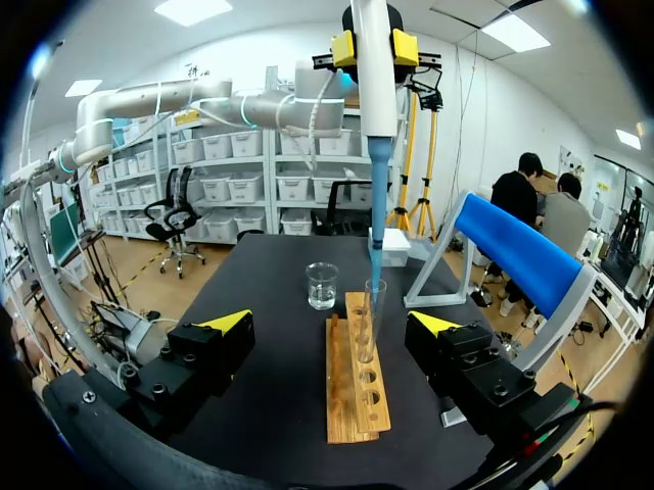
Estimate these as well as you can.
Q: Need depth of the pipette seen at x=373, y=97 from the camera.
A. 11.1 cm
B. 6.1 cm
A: A
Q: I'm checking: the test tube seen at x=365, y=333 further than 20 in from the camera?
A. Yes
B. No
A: B
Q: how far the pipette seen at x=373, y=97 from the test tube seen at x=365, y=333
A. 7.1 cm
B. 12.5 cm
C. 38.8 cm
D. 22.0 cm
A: D
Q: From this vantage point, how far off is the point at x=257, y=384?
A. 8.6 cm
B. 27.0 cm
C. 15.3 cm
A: B
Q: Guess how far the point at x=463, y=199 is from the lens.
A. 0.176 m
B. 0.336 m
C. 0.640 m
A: B
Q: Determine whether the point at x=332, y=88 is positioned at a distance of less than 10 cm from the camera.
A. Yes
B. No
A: B
